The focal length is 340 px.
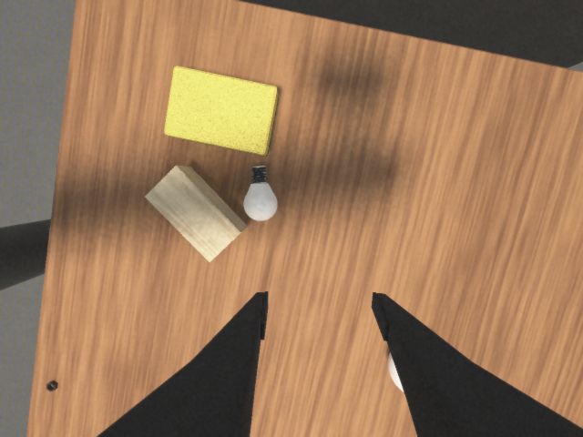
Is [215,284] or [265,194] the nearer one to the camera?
[265,194]

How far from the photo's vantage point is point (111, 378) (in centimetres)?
37.7

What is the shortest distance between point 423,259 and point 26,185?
49.11 inches

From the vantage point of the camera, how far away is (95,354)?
37.4cm

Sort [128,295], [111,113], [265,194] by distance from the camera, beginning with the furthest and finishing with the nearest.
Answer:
[128,295] → [111,113] → [265,194]

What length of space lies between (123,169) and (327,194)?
21.3cm

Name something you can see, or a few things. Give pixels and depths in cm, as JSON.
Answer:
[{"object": "block", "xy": [196, 211], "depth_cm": 30.9}, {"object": "bulb", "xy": [260, 197], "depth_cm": 31.8}, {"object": "nut", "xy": [50, 387], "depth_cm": 37.7}, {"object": "sponge", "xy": [221, 111], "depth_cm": 30.8}]

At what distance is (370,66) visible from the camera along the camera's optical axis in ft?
1.09

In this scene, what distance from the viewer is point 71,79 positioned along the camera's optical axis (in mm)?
338

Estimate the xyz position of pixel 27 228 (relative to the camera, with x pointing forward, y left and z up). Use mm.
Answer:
(529, 415, -15)

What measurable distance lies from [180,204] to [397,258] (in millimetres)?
226

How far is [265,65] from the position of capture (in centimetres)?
33.4

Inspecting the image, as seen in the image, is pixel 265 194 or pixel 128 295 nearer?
pixel 265 194

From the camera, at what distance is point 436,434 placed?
67mm

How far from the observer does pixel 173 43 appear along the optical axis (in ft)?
1.09

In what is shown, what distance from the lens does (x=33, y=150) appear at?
107.5 centimetres

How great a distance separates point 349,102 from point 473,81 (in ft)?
0.41

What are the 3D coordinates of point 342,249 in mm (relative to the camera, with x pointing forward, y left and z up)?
(355, -54, -33)
